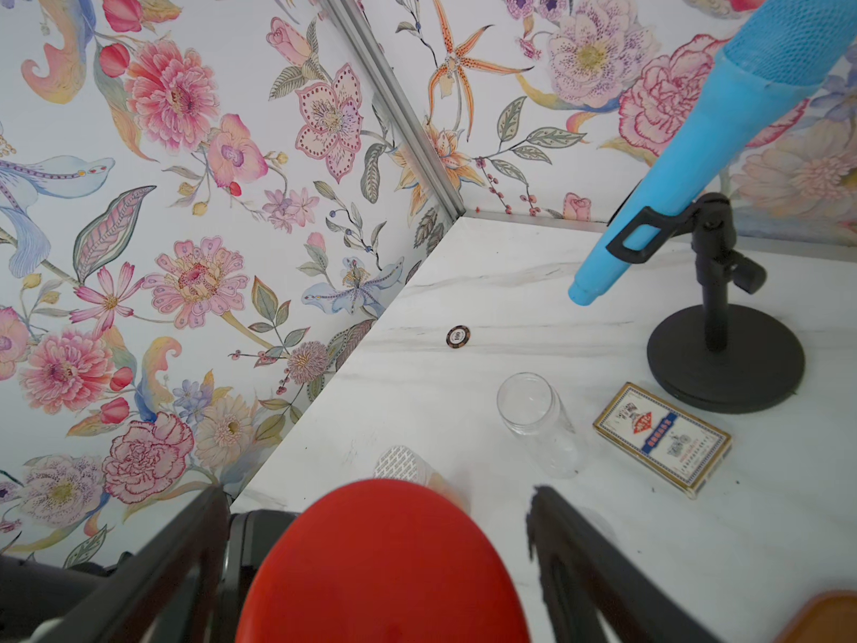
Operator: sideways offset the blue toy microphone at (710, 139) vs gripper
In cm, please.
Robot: Approximately 19.9 centimetres to the right.
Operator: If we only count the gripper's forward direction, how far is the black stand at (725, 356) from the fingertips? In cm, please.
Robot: Around 23.0 centimetres to go.
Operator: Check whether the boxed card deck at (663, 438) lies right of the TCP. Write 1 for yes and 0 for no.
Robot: 1
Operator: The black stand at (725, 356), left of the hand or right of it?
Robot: The answer is right.
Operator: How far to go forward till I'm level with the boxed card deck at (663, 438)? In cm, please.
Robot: Roughly 19.0 centimetres.
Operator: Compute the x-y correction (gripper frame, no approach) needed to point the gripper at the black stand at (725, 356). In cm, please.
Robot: To line the gripper up with the black stand at (725, 356) in its own frame, it should move 33.3 centimetres to the right and 10.6 centimetres down.
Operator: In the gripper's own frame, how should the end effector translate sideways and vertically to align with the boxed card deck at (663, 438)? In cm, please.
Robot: Move 26.6 centimetres to the right and 16.4 centimetres down.
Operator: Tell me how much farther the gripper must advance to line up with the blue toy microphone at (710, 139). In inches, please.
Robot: Around 6.9 inches to go.
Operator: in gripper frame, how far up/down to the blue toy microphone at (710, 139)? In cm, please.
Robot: Shift 7.6 centimetres up.
